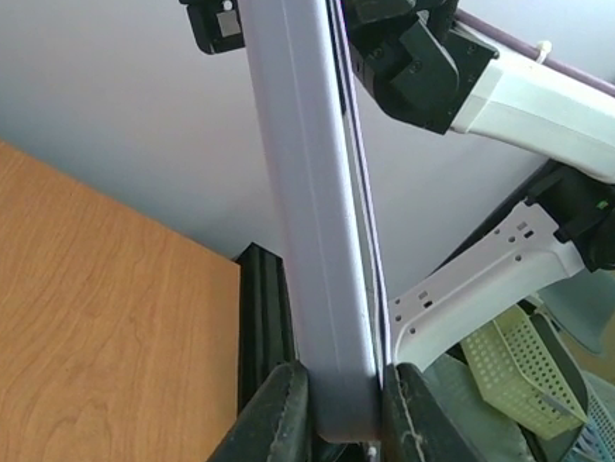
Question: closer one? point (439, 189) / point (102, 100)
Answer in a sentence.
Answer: Pretty sure it's point (102, 100).

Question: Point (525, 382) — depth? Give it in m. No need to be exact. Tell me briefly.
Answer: Somewhere near 0.88 meters.

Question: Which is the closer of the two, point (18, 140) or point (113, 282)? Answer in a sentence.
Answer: Point (113, 282) is closer to the camera.

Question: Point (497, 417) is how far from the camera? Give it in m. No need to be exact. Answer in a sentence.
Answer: It's 0.91 meters away.

